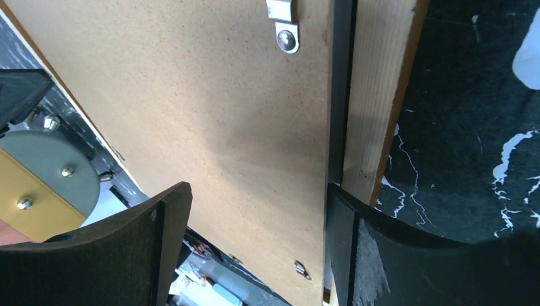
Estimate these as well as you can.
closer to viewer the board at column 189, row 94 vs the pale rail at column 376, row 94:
The pale rail.
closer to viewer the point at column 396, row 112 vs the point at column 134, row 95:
The point at column 396, row 112.
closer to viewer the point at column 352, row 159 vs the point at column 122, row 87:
The point at column 352, row 159.
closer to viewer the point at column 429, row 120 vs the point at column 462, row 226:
The point at column 429, row 120.
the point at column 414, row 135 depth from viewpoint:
117 millimeters.
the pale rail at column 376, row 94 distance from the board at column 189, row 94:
107 millimeters.
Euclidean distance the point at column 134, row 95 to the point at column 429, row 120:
194 millimeters.
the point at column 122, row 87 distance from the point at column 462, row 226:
237 millimeters.
